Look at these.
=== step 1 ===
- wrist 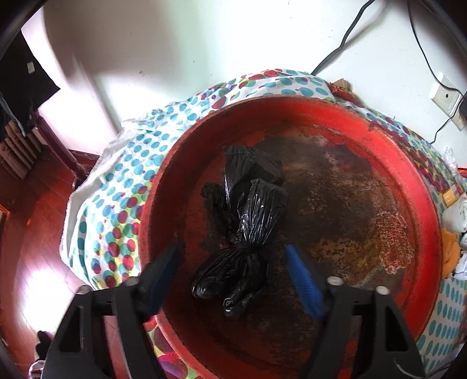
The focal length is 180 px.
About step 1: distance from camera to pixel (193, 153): 16.9 centimetres
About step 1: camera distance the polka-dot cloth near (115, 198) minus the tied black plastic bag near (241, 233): 16.1 centimetres
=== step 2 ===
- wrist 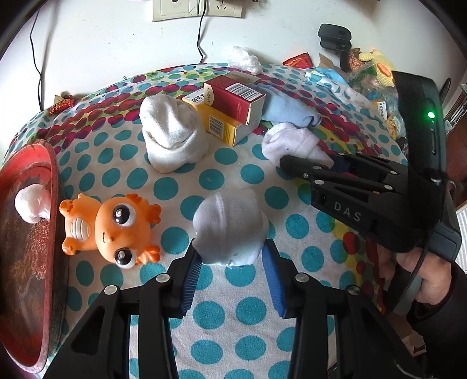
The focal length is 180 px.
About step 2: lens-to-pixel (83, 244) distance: 9.6 centimetres
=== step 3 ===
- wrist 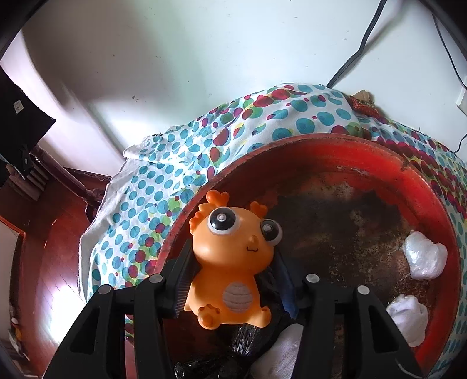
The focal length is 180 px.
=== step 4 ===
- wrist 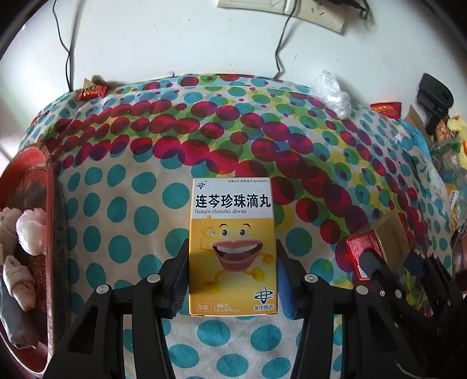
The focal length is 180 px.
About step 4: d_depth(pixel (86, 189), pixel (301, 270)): 6.2 centimetres
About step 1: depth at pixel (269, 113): 21.2 centimetres
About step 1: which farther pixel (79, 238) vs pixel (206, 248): pixel (79, 238)
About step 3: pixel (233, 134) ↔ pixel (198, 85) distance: 17.1 centimetres
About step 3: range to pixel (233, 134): 24.2 centimetres
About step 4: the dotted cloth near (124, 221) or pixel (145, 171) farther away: pixel (145, 171)
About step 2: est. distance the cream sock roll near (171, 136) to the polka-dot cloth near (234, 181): 7.7 centimetres
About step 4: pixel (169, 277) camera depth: 7.6 centimetres
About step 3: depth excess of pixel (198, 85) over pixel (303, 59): 10.2 centimetres
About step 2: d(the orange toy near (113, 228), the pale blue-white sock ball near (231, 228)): 7.6 centimetres
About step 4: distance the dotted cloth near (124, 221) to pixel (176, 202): 5.0 centimetres
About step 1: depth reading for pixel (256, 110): 20.3 centimetres
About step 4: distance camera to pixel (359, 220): 14.9 centimetres
